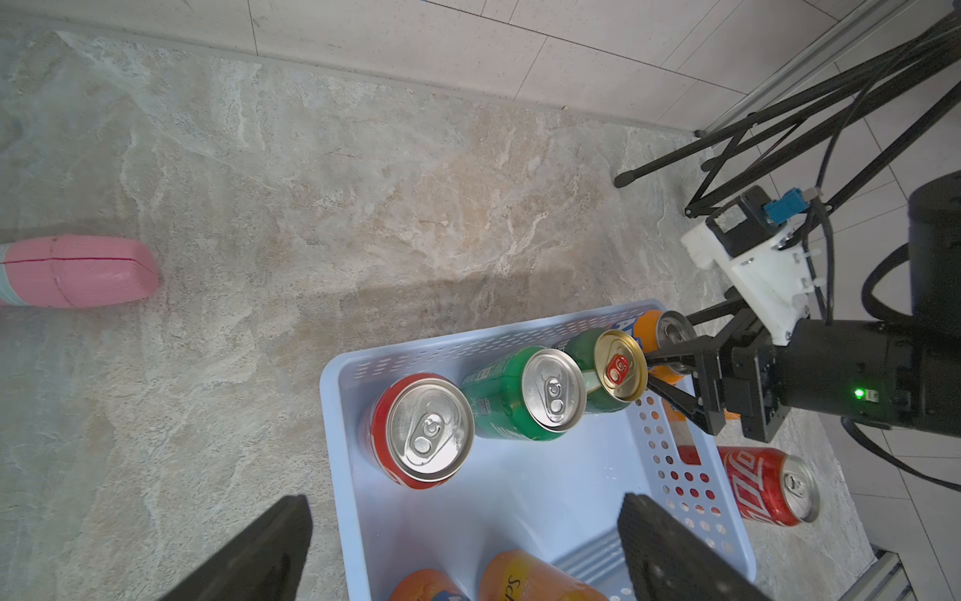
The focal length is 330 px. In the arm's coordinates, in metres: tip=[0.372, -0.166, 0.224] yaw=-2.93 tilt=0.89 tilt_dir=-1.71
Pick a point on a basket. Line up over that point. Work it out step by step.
Basket: pixel (535, 497)
Spot straight below the gripper: (395, 477)
Gap right in the picture: about 0.158 m
Gap up in the picture: about -0.028 m
Picture right, in the arm's axes = (cos(yaw), sin(yaw)) = (cos(-2.93), sin(-2.93)) = (-0.978, -0.210)
Picture up, in the arm's axes = (-sin(yaw), cos(yaw)) = (0.210, -0.978)
Move = gap right * picture right + gap up * picture up = 0.158 * (-0.978, -0.210) + (-0.028) * (0.210, -0.978) = (-0.160, -0.006) m
Target = tip + move = (0.372, -0.166) + (-0.160, -0.006) = (0.212, -0.172) m
Length of the move = sqrt((-0.160)^2 + (-0.006)^2) = 0.160 m
Lined up before the move (within 0.02 m)? 0.160 >= 0.02, so no
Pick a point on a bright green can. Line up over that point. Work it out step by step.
Bright green can: pixel (525, 395)
Spot straight below the gripper: (395, 477)
Gap right in the picture: about 0.082 m
Gap up in the picture: about 0.044 m
Picture right, in the arm's axes = (cos(yaw), sin(yaw)) = (cos(-2.93), sin(-2.93)) = (-0.978, -0.210)
Picture up, in the arm's axes = (-sin(yaw), cos(yaw)) = (0.210, -0.978)
Move = gap right * picture right + gap up * picture up = 0.082 * (-0.978, -0.210) + 0.044 * (0.210, -0.978) = (-0.071, -0.060) m
Target = tip + move = (0.372, -0.166) + (-0.071, -0.060) = (0.301, -0.226) m
Length of the move = sqrt((-0.071)^2 + (-0.060)^2) = 0.093 m
Lined up before the move (within 0.02 m)? 0.093 >= 0.02, so no
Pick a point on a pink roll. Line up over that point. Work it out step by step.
Pink roll: pixel (88, 268)
Spot straight below the gripper: (395, 477)
Gap right in the picture: about -0.186 m
Gap up in the picture: about 0.113 m
Picture right, in the arm's axes = (cos(yaw), sin(yaw)) = (cos(-2.93), sin(-2.93)) = (-0.978, -0.210)
Picture up, in the arm's axes = (-sin(yaw), cos(yaw)) = (0.210, -0.978)
Move = gap right * picture right + gap up * picture up = -0.186 * (-0.978, -0.210) + 0.113 * (0.210, -0.978) = (0.206, -0.071) m
Target = tip + move = (0.372, -0.166) + (0.206, -0.071) = (0.578, -0.237) m
Length of the move = sqrt(0.206^2 + (-0.071)^2) = 0.218 m
Lined up before the move (within 0.02 m)? 0.218 >= 0.02, so no
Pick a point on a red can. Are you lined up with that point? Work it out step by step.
Red can: pixel (772, 479)
Spot straight below the gripper: (395, 477)
Gap right in the picture: about 0.335 m
Gap up in the picture: about -0.011 m
Picture right, in the arm's axes = (cos(yaw), sin(yaw)) = (cos(-2.93), sin(-2.93)) = (-0.978, -0.210)
Picture up, in the arm's axes = (-sin(yaw), cos(yaw)) = (0.210, -0.978)
Move = gap right * picture right + gap up * picture up = 0.335 * (-0.978, -0.210) + (-0.011) * (0.210, -0.978) = (-0.330, -0.060) m
Target = tip + move = (0.372, -0.166) + (-0.330, -0.060) = (0.042, -0.226) m
Length of the move = sqrt((-0.330)^2 + (-0.060)^2) = 0.335 m
Lined up (within 0.02 m)? 0.335 >= 0.02, so no
